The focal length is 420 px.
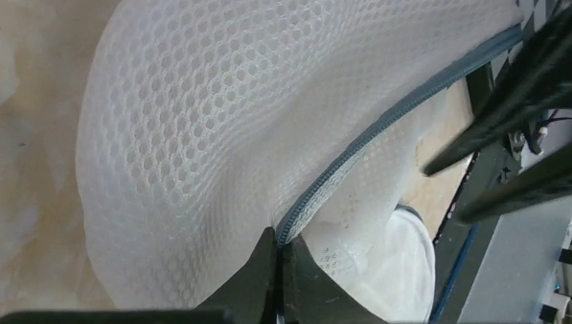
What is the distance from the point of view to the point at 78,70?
138 mm

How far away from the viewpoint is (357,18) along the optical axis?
0.447 feet

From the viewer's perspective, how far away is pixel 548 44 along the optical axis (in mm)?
133

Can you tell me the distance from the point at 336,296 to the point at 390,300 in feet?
0.711

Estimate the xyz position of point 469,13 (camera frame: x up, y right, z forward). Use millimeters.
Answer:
(48, 60, 137)

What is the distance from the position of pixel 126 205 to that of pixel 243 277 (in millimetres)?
45

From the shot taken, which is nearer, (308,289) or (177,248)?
(308,289)

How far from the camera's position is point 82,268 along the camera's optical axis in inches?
5.80

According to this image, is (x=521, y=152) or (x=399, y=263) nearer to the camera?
(x=399, y=263)

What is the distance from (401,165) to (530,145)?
40.9cm

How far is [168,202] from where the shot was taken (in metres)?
0.123

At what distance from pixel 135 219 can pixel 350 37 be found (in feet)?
0.290

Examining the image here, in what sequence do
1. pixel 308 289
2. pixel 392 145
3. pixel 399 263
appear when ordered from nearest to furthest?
pixel 308 289
pixel 392 145
pixel 399 263

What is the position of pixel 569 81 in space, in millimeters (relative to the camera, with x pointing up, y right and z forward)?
(25, 87, 129)

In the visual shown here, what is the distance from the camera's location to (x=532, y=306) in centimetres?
69.1

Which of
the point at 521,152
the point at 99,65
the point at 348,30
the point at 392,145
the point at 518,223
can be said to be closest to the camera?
the point at 99,65

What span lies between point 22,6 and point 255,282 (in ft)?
0.355

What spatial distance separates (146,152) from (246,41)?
44 millimetres

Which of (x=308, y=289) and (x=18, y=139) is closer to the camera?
(x=308, y=289)

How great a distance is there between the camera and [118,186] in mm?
117

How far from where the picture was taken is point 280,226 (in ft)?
0.404

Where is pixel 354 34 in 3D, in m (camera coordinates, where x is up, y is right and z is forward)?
(0.042, 0.022, 0.138)

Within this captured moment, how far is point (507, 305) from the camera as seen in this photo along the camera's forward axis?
0.565 metres
